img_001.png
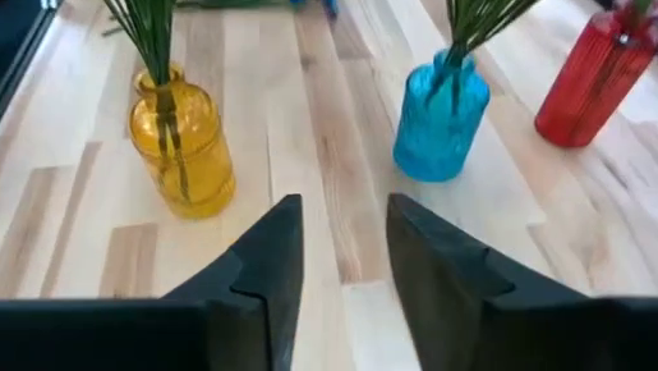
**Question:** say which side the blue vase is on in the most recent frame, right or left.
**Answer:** Right

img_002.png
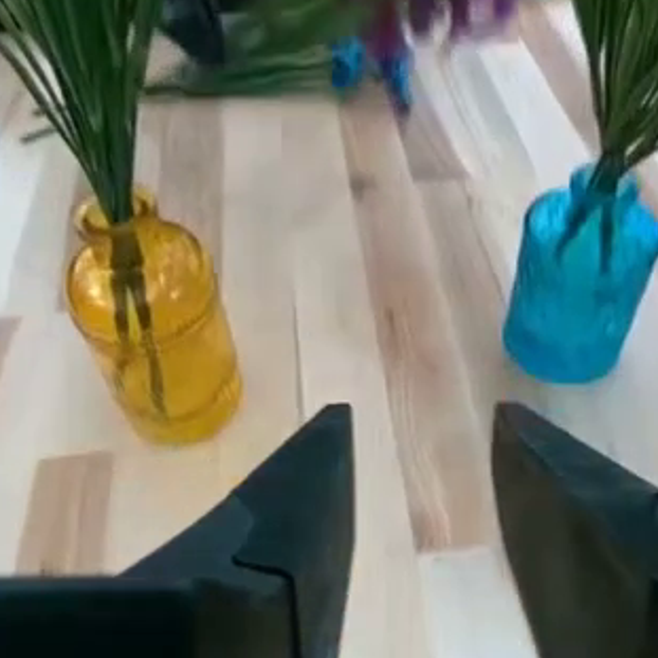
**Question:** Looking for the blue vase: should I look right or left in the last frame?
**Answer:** Right

